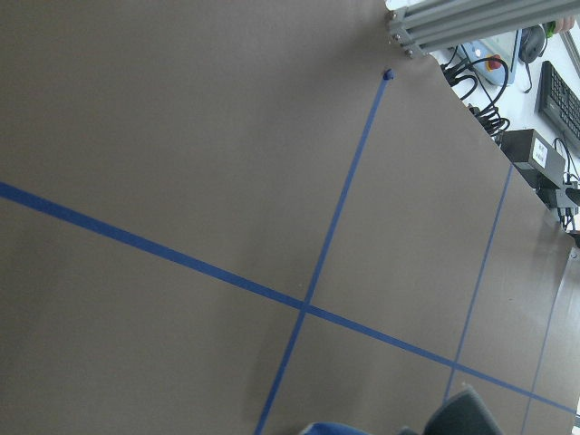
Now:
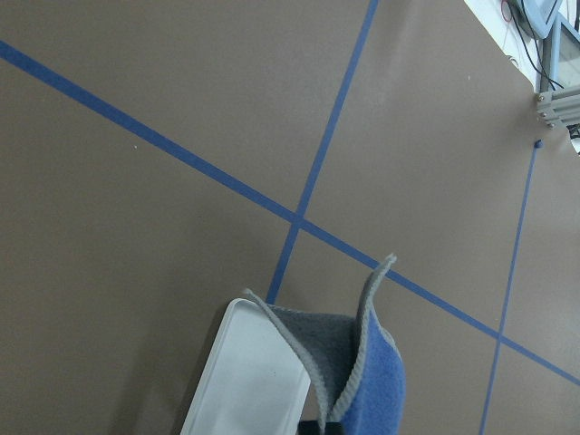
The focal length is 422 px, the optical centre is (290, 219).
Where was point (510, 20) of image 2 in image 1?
out of view
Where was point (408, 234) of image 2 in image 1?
[130, 171]
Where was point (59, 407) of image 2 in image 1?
out of view
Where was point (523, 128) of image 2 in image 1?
[364, 49]
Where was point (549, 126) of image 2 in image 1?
[408, 52]
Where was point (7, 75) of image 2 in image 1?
out of view
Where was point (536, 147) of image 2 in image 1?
[385, 77]
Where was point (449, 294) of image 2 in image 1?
[212, 255]
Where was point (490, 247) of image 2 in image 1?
[295, 197]
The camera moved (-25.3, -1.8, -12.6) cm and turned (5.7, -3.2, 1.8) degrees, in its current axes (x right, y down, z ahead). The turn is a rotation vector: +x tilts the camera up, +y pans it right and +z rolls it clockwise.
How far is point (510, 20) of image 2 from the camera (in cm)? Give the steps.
In image 1: out of view, so can't triangulate
Estimated depth ≈ 86.5 cm
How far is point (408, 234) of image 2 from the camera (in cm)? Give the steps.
In image 1: (130, 171)
Lens distortion: small
Without the rotation = (130, 171) rotated by (-5.7, 3.2, -1.8) degrees = (157, 218)
Parallax in x = 157 - 408 = -251 px
Pixels from centre = 157 - 290 = -133 px
Depth = (focal length · move right - pixels from centre · move ahead) / parallax = (422 · (-25.3) - (-133) · (-12.6)) / (-251) = (-10676.6 - 1675.8) / (-251) = -12352.4 / (-251) = 49.2 cm
